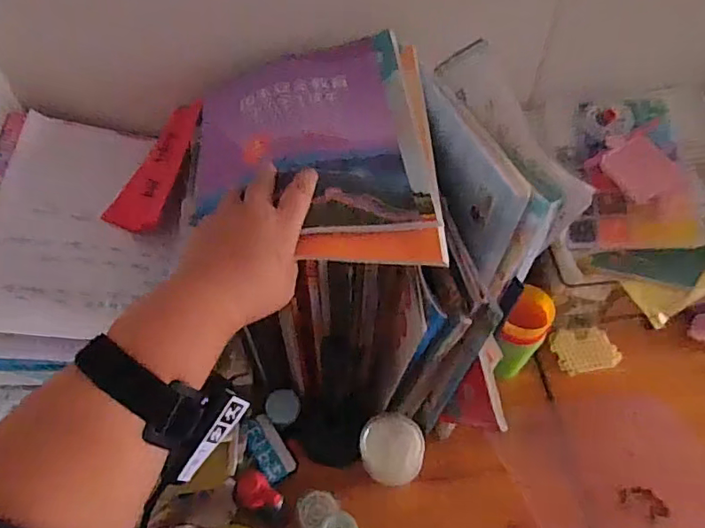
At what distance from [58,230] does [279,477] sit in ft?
1.172

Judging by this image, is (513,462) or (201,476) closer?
(201,476)

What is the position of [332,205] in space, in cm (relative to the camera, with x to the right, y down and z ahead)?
(-1.5, -4.3, 39.3)

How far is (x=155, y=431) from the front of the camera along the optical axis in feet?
0.929

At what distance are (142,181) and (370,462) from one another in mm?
389

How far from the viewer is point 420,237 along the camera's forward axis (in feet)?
1.290

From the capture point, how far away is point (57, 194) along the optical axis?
55.3 centimetres

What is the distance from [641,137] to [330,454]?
481 mm

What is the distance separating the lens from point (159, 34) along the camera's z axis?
2.241 feet

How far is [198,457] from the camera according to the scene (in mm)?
331

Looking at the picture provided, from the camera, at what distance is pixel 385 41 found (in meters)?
0.548

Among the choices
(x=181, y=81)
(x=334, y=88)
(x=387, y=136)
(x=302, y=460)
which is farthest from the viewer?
(x=181, y=81)

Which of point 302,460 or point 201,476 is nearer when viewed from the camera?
point 201,476

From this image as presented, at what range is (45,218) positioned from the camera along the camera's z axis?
0.528m

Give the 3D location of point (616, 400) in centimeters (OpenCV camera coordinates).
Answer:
(31.0, 16.2, 64.8)

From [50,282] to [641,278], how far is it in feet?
1.910

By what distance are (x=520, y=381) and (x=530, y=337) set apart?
3.32 inches

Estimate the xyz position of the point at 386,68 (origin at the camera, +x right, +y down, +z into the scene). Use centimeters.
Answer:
(3.2, -18.9, 51.5)

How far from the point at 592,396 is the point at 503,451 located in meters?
0.130

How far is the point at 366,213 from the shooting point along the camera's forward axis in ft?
1.285

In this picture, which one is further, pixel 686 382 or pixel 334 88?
pixel 686 382

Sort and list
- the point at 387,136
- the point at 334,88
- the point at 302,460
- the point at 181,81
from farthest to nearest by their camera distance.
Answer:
the point at 181,81, the point at 302,460, the point at 334,88, the point at 387,136

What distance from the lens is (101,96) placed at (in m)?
0.637
